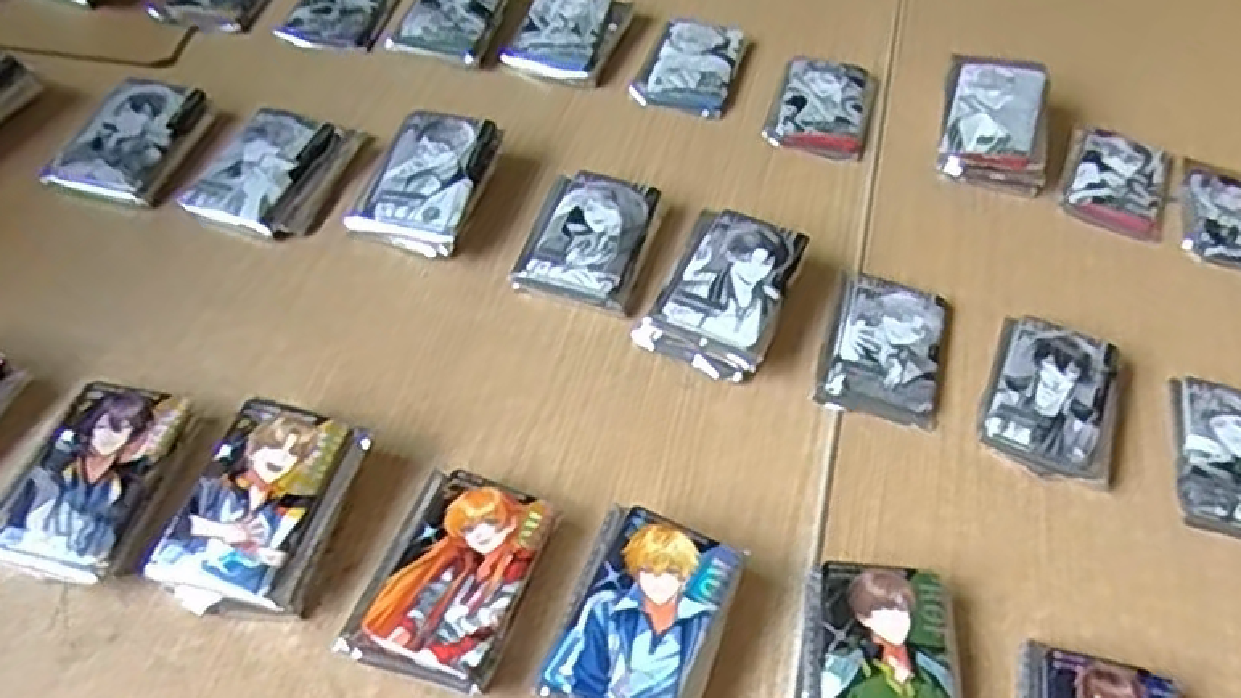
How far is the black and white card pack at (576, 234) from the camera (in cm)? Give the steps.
Opposite edges: (602, 174), (570, 300)
Physical span ≈ 7.6 cm
Span in pixels = sqrt((602 - 570)^2 + (300 - 174)^2) = 130 px
Focal length ≈ 970 px
Distance from the camera = focal length * physical span / span in pixels = 970 * 7.6 / 130 = 56.7 cm
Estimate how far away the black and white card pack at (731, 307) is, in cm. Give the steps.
Opposite edges: (753, 216), (690, 366)
Physical span ≈ 9.0 cm
Span in pixels = sqrt((753 - 690)^2 + (366 - 216)^2) = 163 px
Distance from the camera = focal length * physical span / span in pixels = 970 * 9.0 / 163 = 53.6 cm
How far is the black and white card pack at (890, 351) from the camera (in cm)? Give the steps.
Opposite edges: (901, 283), (870, 415)
Physical span ≈ 7.5 cm
Span in pixels = sqrt((901 - 870)^2 + (415 - 283)^2) = 136 px
Distance from the camera = focal length * physical span / span in pixels = 970 * 7.5 / 136 = 53.5 cm
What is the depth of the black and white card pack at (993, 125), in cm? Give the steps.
Opposite edges: (992, 58), (992, 187)
Physical span ≈ 8.5 cm
Span in pixels = 187 - 58 = 129 px
Distance from the camera = focal length * physical span / span in pixels = 970 * 8.5 / 129 = 63.9 cm
